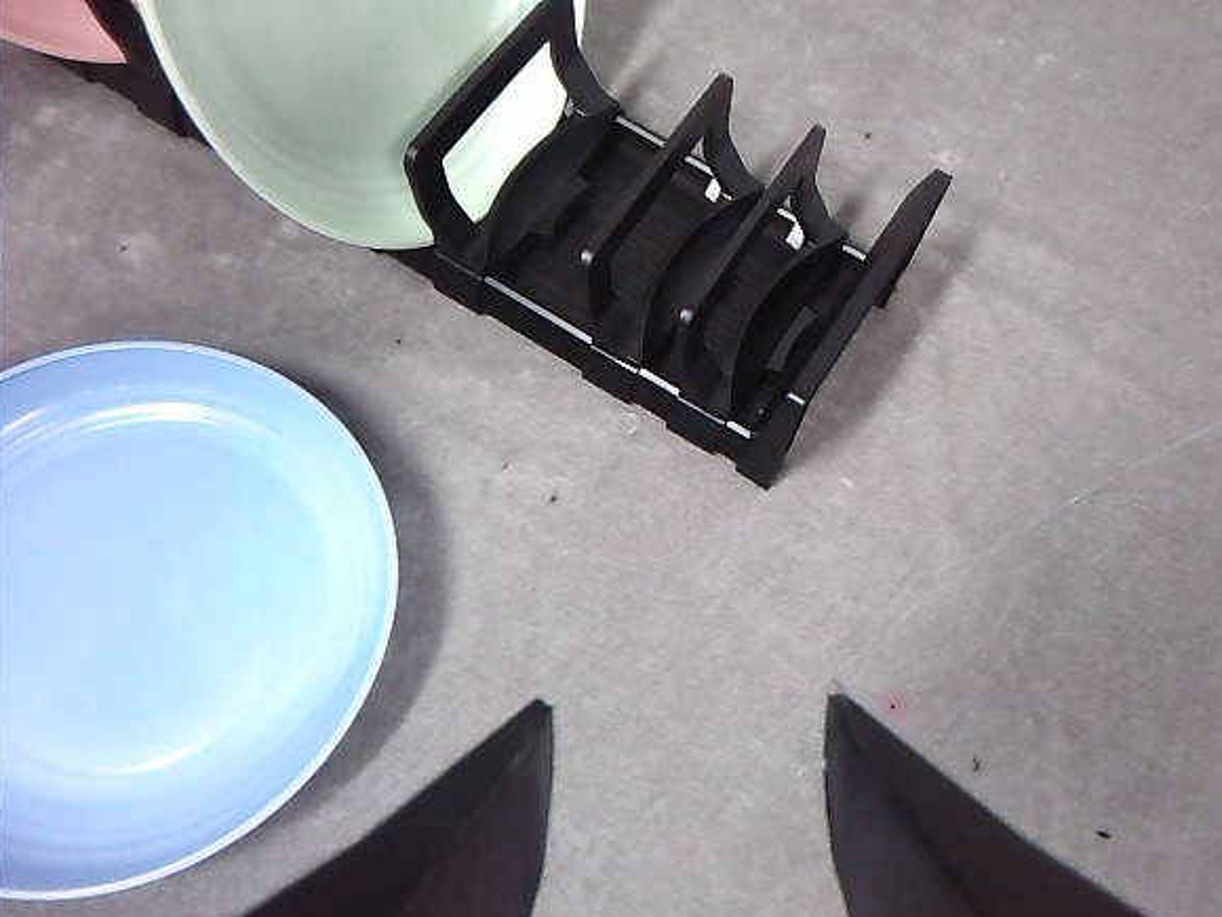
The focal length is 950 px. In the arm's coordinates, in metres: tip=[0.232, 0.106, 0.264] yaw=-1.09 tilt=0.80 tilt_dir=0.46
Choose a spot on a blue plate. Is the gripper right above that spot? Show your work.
Blue plate: pixel (175, 612)
Where the gripper would land: (660, 863)
Offset right in the picture ≈ -0.180 m
Offset up in the picture ≈ 0.083 m
Picture right, in the arm's axes = (cos(yaw), sin(yaw)) = (cos(-1.09), sin(-1.09)) = (0.462, -0.887)
Picture up, in the arm's axes = (-sin(yaw), cos(yaw)) = (0.887, 0.462)
Move = offset right * picture right + offset up * picture up = -0.180 * (0.462, -0.887) + 0.083 * (0.887, 0.462) = (-0.010, 0.198) m
New position = tip + move = (0.232, 0.106) + (-0.010, 0.198) = (0.222, 0.304) m
Distance to move = sqrt((-0.010)^2 + 0.198^2) = 0.198 m
Lined up (within 0.02 m)? 0.198 >= 0.02, so no
